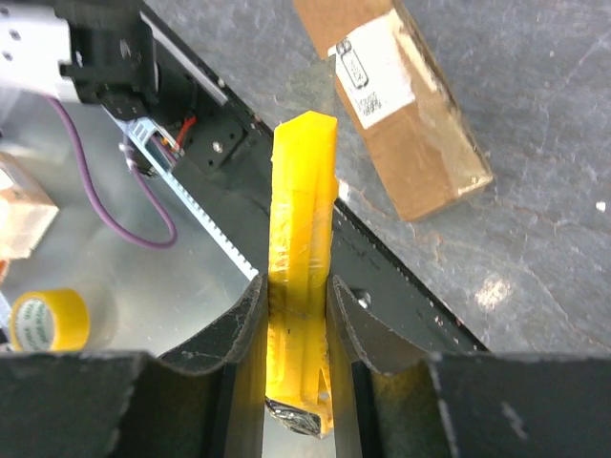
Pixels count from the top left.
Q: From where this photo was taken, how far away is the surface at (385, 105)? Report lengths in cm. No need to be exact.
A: 29 cm.
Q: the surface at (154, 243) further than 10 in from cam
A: Yes.
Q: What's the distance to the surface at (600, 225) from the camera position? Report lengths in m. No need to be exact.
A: 0.31 m.
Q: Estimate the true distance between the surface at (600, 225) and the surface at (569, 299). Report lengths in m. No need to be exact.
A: 0.07 m.
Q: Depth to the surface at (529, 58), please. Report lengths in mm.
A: 324 mm.
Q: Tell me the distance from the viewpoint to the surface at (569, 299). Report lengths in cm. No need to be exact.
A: 31 cm.
